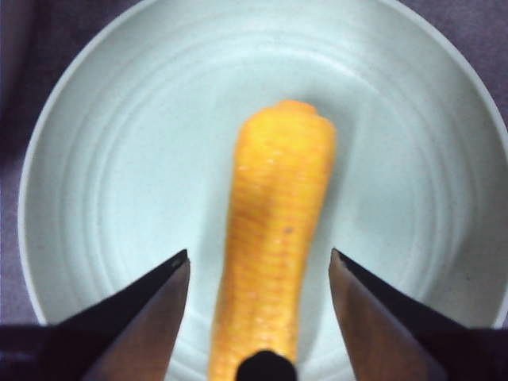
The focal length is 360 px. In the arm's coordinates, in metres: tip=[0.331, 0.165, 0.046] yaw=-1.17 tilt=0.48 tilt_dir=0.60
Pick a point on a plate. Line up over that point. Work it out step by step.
Plate: pixel (95, 159)
Where the gripper would land: (259, 258)
Offset right in the image ≈ -0.079 m
Offset up in the image ≈ 0.042 m
Image right, in the arm's axes = (cos(yaw), sin(yaw)) = (cos(-1.17), sin(-1.17)) = (0.390, -0.921)
Image up, in the arm's axes = (-sin(yaw), cos(yaw)) = (0.921, 0.390)
Move = offset right × image right + offset up × image up = -0.079 × (0.390, -0.921) + 0.042 × (0.921, 0.390) = (0.008, 0.089) m
Goal = tip + move = (0.331, 0.165) + (0.008, 0.089) = (0.339, 0.254) m
Length of the move = √(0.008² + 0.089²) = 0.089 m
Lined up before the move (within 0.02 m)? 0.089 ≥ 0.02, so no
